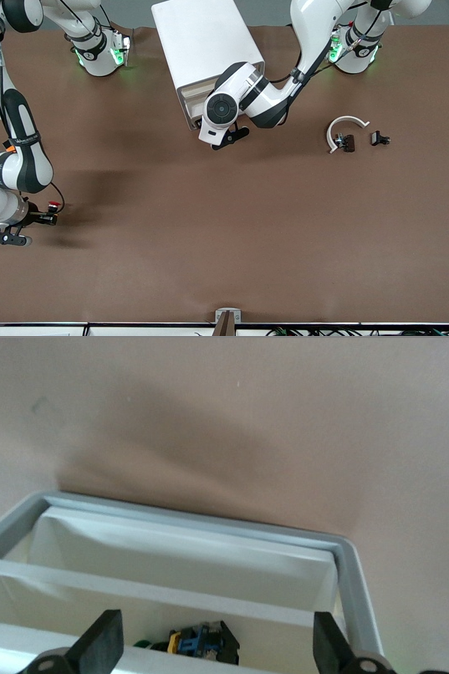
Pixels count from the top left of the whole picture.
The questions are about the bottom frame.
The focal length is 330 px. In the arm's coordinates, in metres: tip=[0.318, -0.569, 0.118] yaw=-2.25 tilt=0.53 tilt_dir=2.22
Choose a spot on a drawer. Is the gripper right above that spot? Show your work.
Drawer: at (178, 554)
Where the gripper would land: (246, 495)
Gap right in the picture ≈ -0.057 m
Gap up in the picture ≈ -0.051 m
Picture right, in the arm's axes = (cos(yaw), sin(yaw)) = (cos(-2.25), sin(-2.25)) = (-0.628, -0.778)
Picture up, in the arm's axes = (-sin(yaw), cos(yaw)) = (0.778, -0.628)
Move = gap right · picture right + gap up · picture up = -0.057 · (-0.628, -0.778) + (-0.051) · (0.778, -0.628) = (-0.004, 0.076) m
New position = tip + move = (0.318, -0.569) + (-0.004, 0.076) = (0.314, -0.493) m
Distance to move = √((-0.004)² + 0.076²) = 0.076 m
Lined up (within 0.02 m)? 0.076 ≥ 0.02, so no
